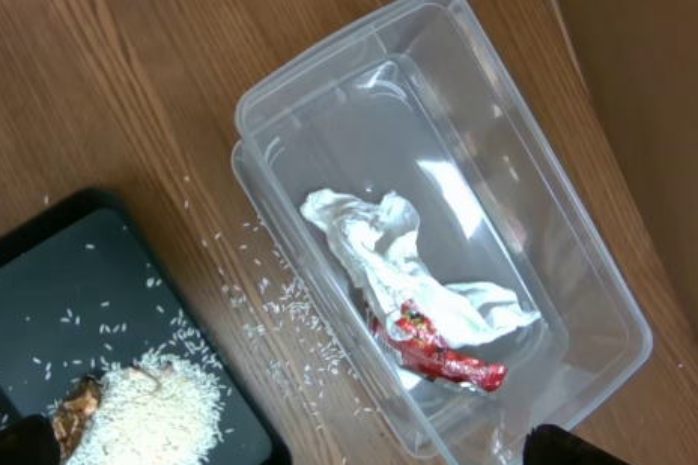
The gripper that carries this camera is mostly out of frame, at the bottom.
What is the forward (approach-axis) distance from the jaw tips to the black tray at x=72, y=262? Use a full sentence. Looking down the gripper's axis, the fingertips are behind the black tray at x=72, y=262 by 0.27 m.
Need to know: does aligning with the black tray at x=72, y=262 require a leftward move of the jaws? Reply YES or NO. YES.
